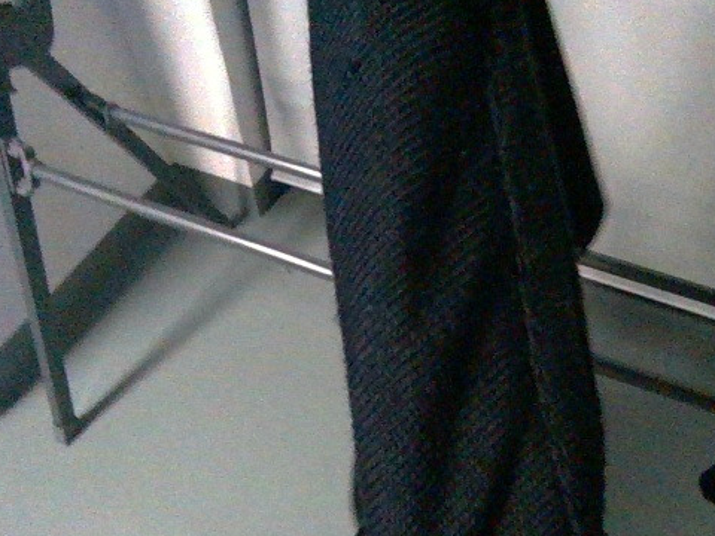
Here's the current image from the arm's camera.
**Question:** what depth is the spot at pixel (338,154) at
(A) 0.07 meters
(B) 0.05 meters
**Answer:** A

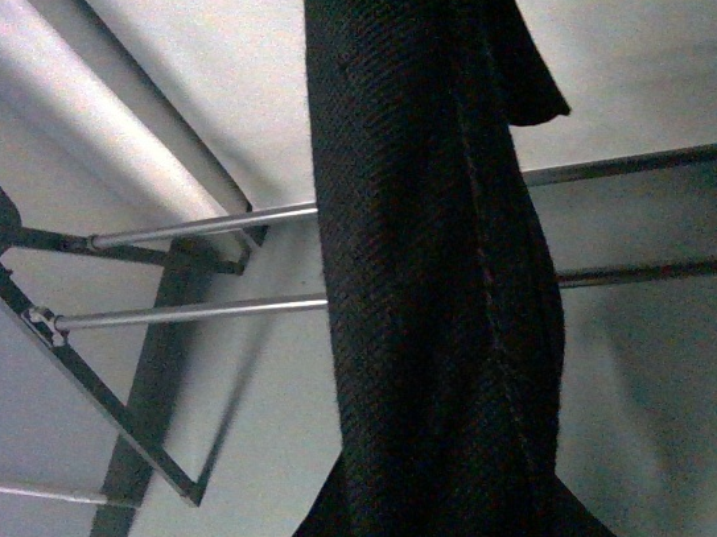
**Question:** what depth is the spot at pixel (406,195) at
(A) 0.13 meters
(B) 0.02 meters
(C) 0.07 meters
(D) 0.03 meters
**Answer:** C

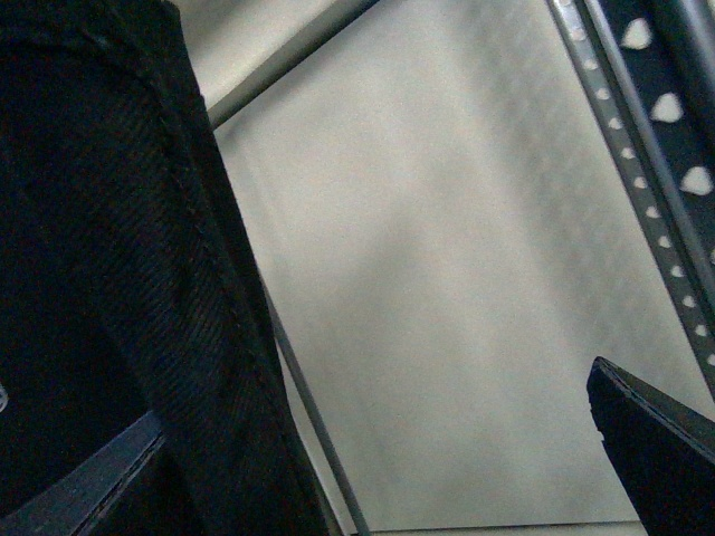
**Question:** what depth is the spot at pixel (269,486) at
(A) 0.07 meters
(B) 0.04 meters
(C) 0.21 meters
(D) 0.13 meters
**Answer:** A

